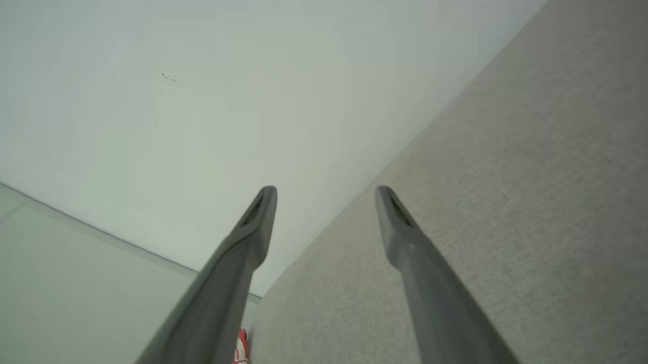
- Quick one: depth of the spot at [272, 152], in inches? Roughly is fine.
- That's 27 in.
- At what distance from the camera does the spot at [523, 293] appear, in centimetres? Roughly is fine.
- It's roughly 16 cm from the lens.
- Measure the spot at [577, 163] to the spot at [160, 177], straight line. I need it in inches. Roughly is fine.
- roughly 36 in
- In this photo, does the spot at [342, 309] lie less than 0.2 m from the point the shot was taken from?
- no
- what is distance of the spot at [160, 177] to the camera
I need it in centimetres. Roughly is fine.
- 77 cm, roughly.
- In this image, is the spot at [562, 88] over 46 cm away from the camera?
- no
